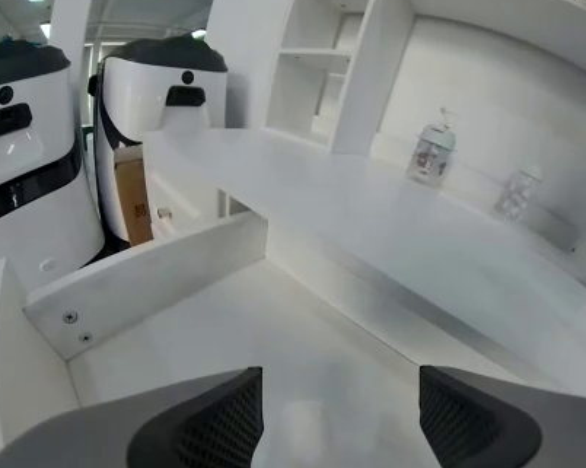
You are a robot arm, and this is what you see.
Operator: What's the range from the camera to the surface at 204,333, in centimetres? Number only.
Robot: 21.7
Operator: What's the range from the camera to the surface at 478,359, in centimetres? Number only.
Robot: 14.5
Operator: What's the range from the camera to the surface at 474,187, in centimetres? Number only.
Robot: 48.8
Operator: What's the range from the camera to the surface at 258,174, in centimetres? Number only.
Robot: 30.1
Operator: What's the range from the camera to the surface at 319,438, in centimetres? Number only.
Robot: 13.4
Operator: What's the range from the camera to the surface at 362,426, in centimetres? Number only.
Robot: 14.1
